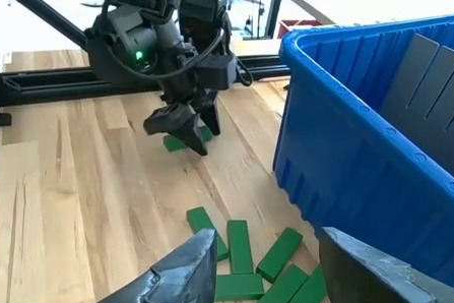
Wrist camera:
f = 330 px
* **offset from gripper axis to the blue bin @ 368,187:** Right: 11.1 cm and down: 5.6 cm
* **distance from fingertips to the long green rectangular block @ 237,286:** 26.4 cm
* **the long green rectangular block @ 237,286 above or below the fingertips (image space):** Below
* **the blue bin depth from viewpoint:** 30.9 cm
